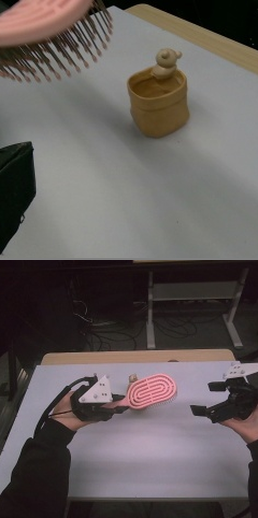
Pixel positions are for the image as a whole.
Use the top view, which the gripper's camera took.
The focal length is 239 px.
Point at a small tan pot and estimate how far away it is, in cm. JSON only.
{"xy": [158, 102], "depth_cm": 29.0}
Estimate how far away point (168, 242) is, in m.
0.25
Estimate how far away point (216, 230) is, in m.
0.25
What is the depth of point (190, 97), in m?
0.39
